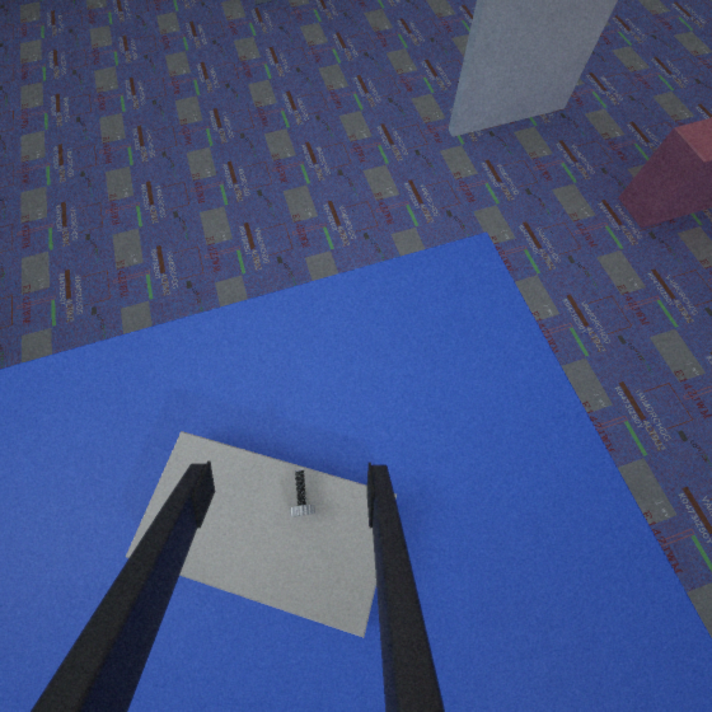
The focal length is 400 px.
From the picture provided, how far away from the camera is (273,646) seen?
9.06 inches

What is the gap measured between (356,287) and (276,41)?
7.241 feet

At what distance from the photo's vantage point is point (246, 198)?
1559mm

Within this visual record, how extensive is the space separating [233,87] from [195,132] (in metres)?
0.32

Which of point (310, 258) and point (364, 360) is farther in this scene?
point (310, 258)

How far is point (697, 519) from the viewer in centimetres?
110.4

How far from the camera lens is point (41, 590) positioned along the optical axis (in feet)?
0.80

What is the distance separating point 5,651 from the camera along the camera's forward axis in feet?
0.76

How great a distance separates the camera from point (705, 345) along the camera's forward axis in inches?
51.06

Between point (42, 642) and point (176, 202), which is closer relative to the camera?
point (42, 642)

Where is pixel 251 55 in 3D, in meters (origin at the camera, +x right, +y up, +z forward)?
(-0.497, 1.425, 1.888)

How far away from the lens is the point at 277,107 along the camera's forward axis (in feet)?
5.74

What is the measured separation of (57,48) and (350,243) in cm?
184.1

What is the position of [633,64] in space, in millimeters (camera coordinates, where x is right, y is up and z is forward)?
(1268, 1332, 1818)

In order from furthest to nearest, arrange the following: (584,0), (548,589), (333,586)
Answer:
(584,0), (548,589), (333,586)

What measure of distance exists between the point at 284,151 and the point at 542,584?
1767mm

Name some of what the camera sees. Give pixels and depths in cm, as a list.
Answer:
- box [272, 542]: 22.6 cm
- bolt [301, 497]: 22.6 cm

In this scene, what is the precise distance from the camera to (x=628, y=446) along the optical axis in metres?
1.18
